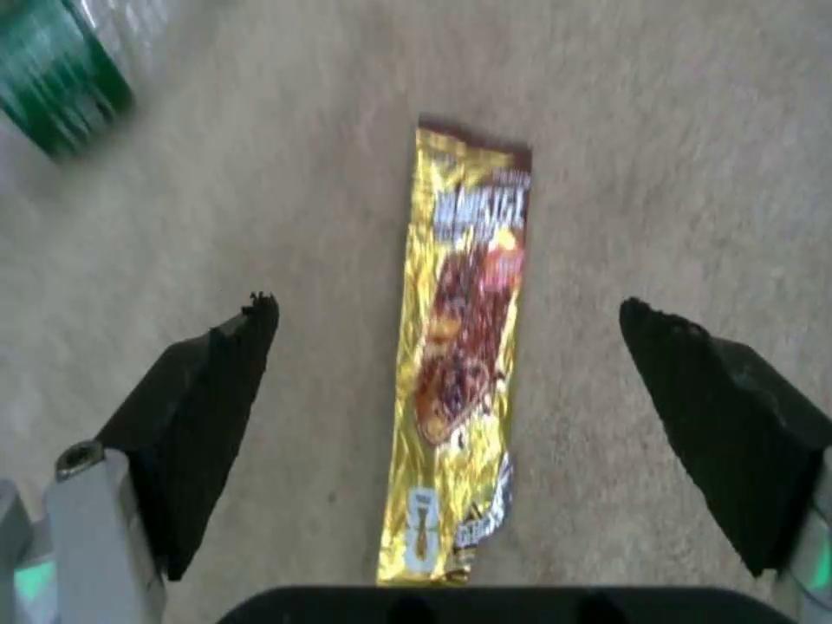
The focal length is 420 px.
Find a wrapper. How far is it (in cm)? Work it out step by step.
Position in the image: (464, 347)
Opposite edges: (397, 350), (513, 360)
Span in the image = sqrt((513 - 397)^2 + (360 - 350)^2) = 116 px
Physical span ≈ 7.0 cm
Depth = focal length * physical span / span in the image = 420 * 7.0 / 116 = 25.3 cm
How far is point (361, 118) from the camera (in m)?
0.28
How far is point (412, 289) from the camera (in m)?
0.25
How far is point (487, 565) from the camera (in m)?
0.25
